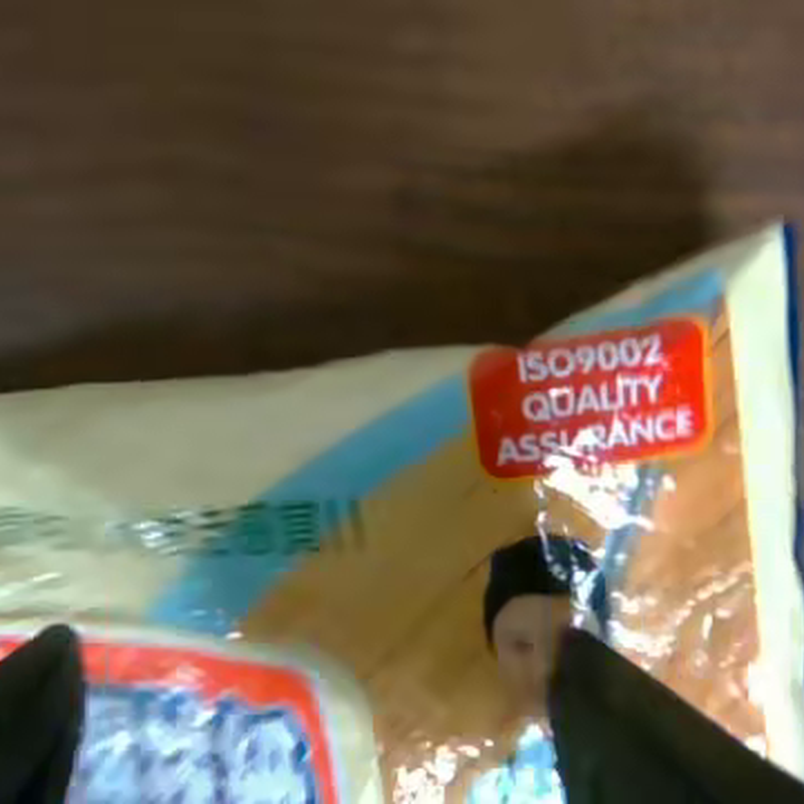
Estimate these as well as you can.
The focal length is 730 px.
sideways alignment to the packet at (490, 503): 0.025 meters to the right
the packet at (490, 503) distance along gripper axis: 0.014 meters
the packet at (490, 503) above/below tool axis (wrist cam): 0.016 meters up
